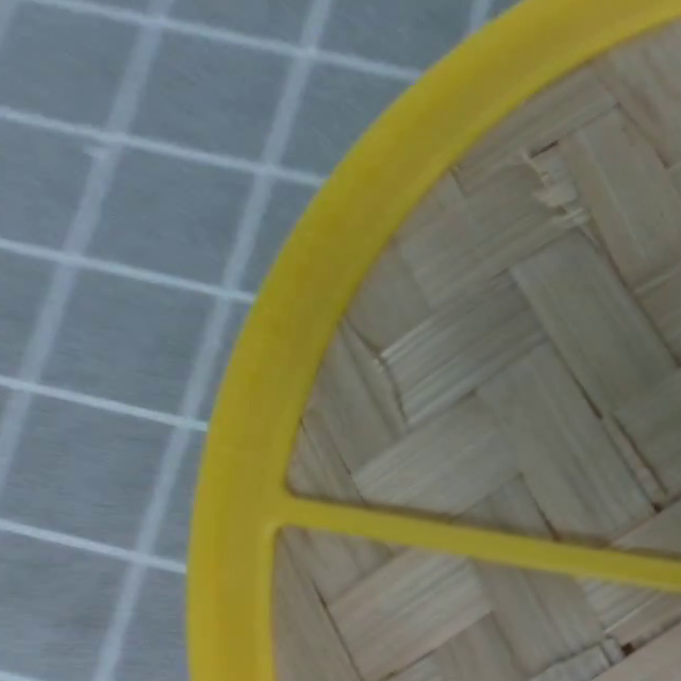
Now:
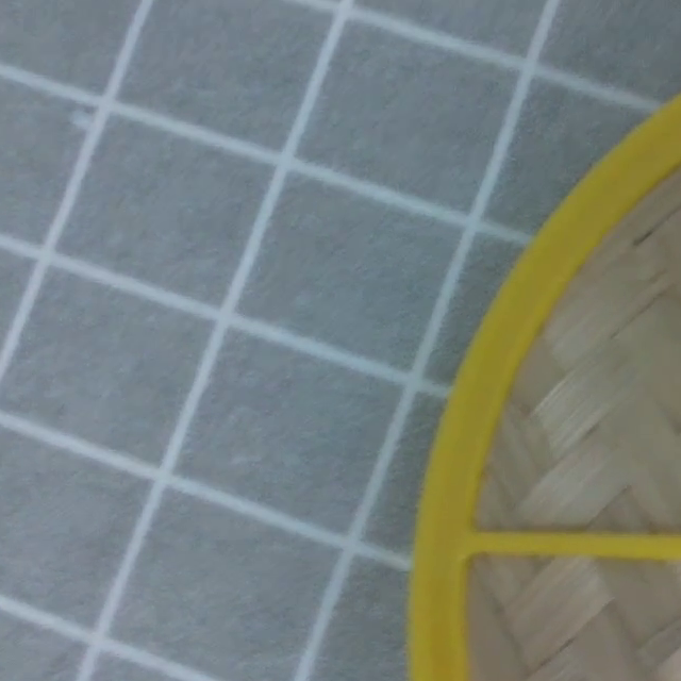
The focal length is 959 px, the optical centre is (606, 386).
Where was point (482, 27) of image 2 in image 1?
[420, 51]
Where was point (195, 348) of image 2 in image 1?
[209, 326]
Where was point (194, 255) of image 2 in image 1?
[201, 252]
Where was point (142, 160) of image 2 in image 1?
[150, 179]
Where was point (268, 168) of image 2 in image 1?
[252, 178]
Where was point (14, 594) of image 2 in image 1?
[76, 539]
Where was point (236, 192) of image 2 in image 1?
[231, 198]
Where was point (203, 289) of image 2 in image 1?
[212, 279]
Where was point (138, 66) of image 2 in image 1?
[140, 103]
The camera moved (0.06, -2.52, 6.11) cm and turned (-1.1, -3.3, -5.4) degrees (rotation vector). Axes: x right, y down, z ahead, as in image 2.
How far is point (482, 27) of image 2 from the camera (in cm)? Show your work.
Same point in image 1: (420, 51)
Lens distortion: small
With the camera's turn undone = (420, 51) rotated by (1.1, 3.3, 5.4) degrees = (509, 20)
Parallax in x = 509 - 482 = 27 px
Pixels from centre = 509 - 606 = -97 px
Depth = (focal length * move right - pixels from centre * move ahead) / parallax = (959 * 0.06 - (-97) * 6.11) / 27 = (57.54 - (-592.67)) / 27 = 650.21 / 27 = 24.1 cm
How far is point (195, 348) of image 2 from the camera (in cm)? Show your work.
Same point in image 1: (209, 326)
Lens distortion: small
With the camera's turn undone = (209, 326) rotated by (1.1, 3.3, 5.4) degrees = (280, 275)
Parallax in x = 280 - 195 = 85 px
Pixels from centre = 280 - 606 = -326 px
Depth = (focal length * move right - pixels from centre * move ahead) / parallax = (959 * 0.06 - (-326) * 6.11) / 85 = (57.54 - (-1991.86)) / 85 = 2049.4 / 85 = 24.1 cm
